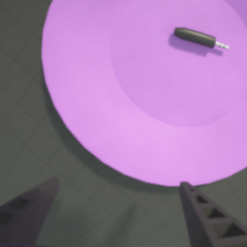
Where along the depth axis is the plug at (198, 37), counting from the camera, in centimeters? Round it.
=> 12
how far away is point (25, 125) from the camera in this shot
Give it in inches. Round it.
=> 6
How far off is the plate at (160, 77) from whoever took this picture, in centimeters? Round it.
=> 14
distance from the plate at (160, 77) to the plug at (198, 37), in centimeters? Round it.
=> 4
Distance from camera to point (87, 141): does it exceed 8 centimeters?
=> yep
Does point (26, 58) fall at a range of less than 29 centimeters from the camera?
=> yep
